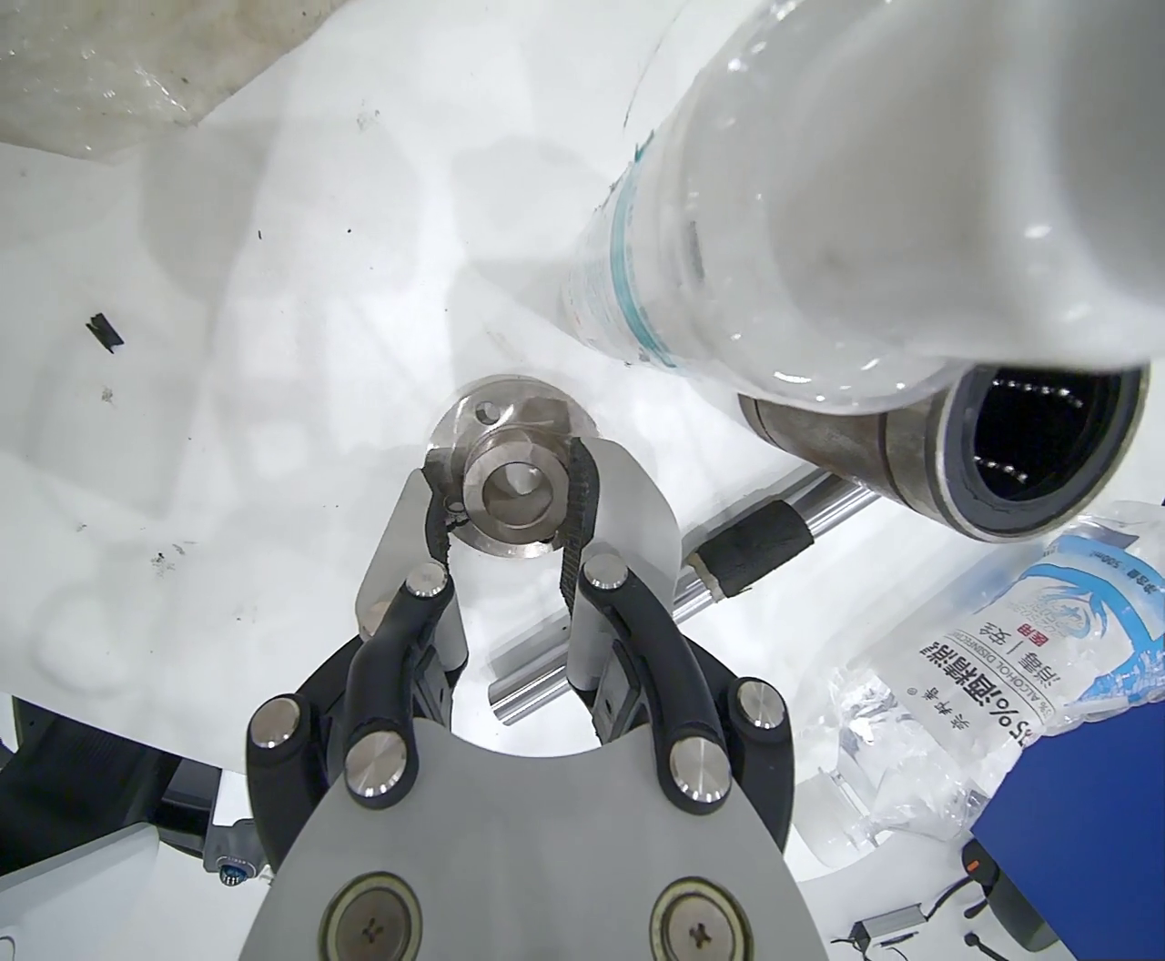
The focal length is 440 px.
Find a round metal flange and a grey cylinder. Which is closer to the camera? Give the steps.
Round metal flange: pixel (499, 451), depth ≈ 12.0 cm
Grey cylinder: pixel (1008, 451), depth ≈ 8.3 cm
Comparison: 8.3 < 12.0
Closer to the camera: grey cylinder
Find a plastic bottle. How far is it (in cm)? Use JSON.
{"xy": [940, 715], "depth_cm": 13.5}
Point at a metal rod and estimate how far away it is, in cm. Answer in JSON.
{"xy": [823, 499], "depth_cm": 13.7}
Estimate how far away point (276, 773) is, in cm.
6.3
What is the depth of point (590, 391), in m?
0.134
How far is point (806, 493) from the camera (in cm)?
14.0
